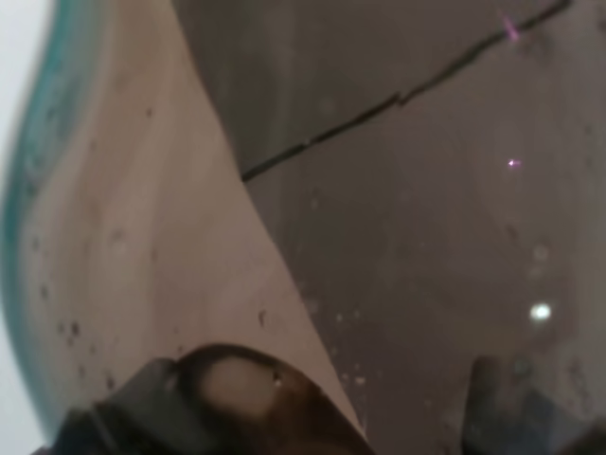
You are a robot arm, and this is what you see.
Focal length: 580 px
Which one is deeper in the image, pixel 347,73 or pixel 16,439? Answer in a sentence. Pixel 347,73 is further away.
Which of these two is further from the camera: the bottle at 398,208, pixel 9,26? Tell me briefly. Farther: the bottle at 398,208
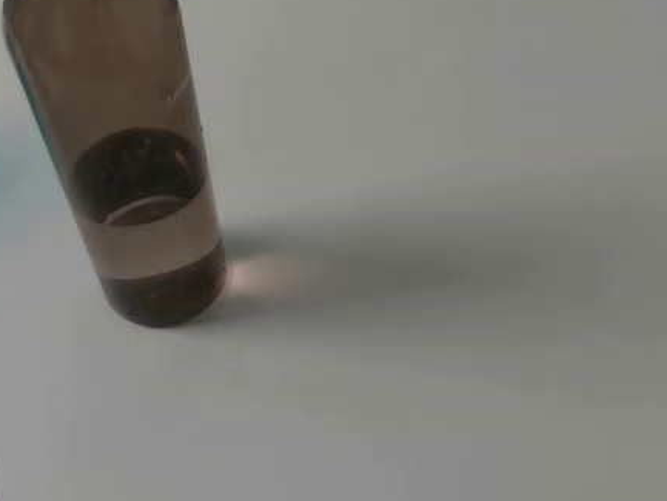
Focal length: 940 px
Which one is deeper in the image, pixel 23,16 or pixel 615,268? Answer in a sentence. Pixel 615,268 is further away.
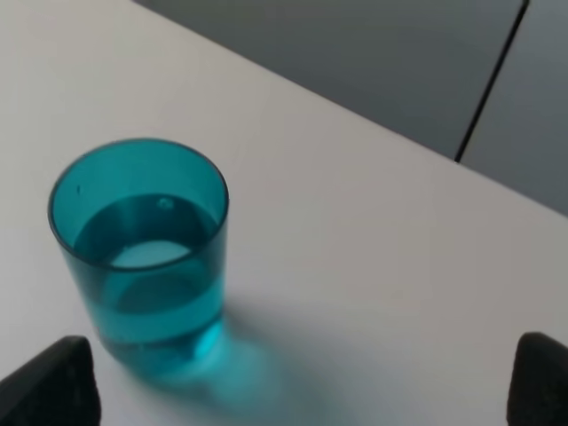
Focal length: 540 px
Which one is deeper in the image, pixel 537,169 or pixel 410,169? Answer in a sentence. Pixel 537,169 is further away.
